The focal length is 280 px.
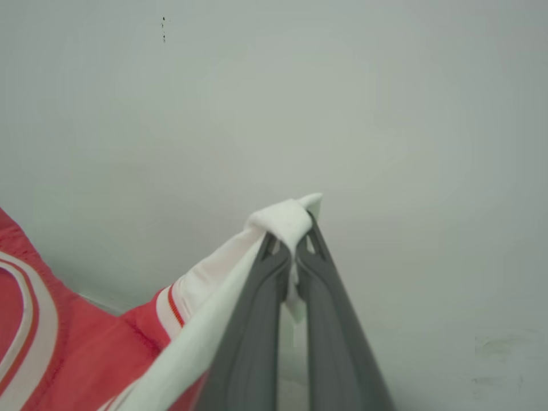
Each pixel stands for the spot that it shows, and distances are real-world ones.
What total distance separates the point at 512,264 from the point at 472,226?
0.08 metres

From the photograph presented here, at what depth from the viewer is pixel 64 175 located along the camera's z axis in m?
0.64

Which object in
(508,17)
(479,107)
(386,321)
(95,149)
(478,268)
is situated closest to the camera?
(508,17)

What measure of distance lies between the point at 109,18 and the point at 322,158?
433 millimetres

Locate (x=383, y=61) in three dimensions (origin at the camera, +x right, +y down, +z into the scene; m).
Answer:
(0.144, -0.191, 0.356)

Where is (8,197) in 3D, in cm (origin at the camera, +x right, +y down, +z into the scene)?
(-69.6, -2.2, 74.2)

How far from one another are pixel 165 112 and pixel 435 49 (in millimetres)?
426

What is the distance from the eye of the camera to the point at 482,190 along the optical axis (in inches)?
14.26

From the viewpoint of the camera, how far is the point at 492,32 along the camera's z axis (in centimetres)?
26.2

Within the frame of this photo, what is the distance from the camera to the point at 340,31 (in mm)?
362

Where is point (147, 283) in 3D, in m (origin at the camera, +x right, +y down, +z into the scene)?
(-0.293, 0.180, 0.662)

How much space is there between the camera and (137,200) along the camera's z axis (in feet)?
1.92

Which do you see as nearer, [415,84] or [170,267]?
[415,84]

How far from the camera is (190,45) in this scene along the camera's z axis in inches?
17.31

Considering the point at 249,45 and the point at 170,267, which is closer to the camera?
the point at 249,45

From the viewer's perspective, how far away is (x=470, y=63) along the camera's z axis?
32.1 cm

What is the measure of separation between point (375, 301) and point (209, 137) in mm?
404

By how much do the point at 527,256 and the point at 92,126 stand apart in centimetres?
77.9

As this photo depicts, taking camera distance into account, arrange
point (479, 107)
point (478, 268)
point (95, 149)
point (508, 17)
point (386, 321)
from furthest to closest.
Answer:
point (95, 149) → point (386, 321) → point (478, 268) → point (479, 107) → point (508, 17)

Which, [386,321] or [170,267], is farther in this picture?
[170,267]

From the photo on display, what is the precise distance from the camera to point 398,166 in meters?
0.39

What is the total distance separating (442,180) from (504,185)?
0.08 metres

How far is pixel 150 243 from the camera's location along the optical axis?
24.19 inches
